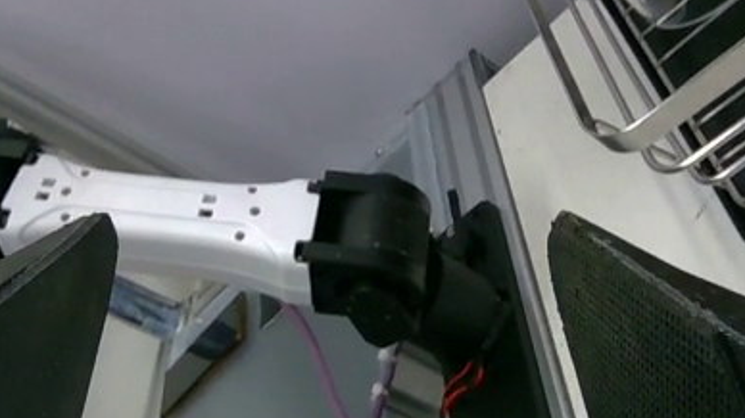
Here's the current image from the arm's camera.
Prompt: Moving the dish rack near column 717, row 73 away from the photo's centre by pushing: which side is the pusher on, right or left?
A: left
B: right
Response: A: left

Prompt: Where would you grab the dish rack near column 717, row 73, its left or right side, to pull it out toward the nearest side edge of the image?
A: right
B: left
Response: A: right

